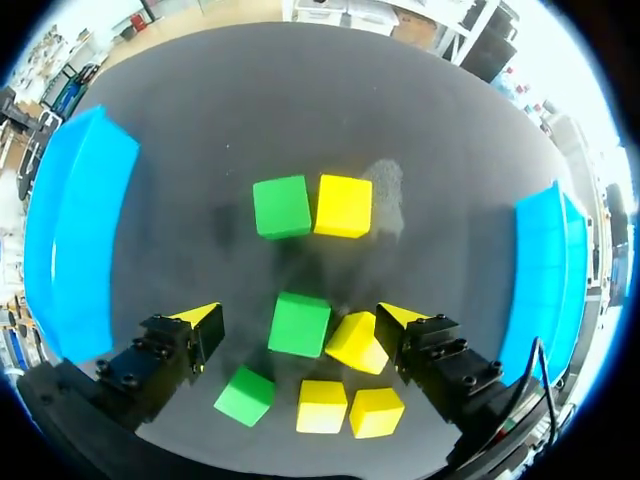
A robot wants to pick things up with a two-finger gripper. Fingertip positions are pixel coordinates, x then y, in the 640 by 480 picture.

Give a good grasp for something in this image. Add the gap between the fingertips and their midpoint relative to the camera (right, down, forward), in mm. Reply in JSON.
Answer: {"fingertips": [[261, 309], [340, 324]], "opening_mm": 50, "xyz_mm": [-4, 52, 122]}

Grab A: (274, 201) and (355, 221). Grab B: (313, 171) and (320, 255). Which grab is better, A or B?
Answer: B

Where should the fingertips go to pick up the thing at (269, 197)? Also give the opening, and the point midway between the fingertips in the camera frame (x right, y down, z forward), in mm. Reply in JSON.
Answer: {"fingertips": [[313, 172], [315, 253]], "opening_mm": 52, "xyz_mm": [4, -14, 131]}

